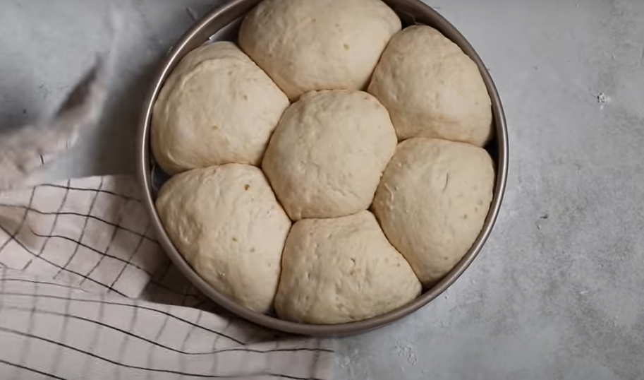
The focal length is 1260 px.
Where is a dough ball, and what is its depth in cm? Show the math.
Pixel: (227, 230)
Endpoints: (189, 171), (272, 302)
Size in the image = √((272 - 189)² + (302 - 171)²) = 155 px
Actual size ≈ 9.7 cm
Distance from the camera = focal length · actual size / size in the image = 1260 · 9.7 / 155 = 78.9 cm
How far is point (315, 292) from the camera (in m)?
0.777
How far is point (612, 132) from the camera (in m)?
0.892
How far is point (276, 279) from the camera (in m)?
0.795
